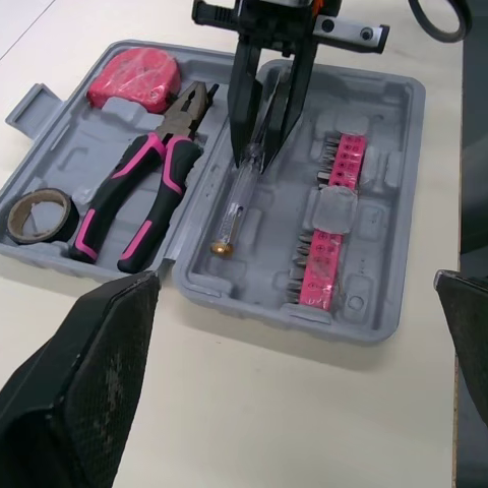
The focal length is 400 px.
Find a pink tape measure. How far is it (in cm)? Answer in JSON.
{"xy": [133, 85], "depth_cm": 28.8}
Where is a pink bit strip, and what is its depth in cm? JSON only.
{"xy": [321, 266], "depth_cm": 21.2}
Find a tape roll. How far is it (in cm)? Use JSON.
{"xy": [38, 211], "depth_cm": 24.8}
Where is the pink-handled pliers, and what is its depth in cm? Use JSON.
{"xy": [168, 193], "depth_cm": 23.7}
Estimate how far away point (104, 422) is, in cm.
6.6
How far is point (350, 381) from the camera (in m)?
0.202
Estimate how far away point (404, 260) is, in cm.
20.8
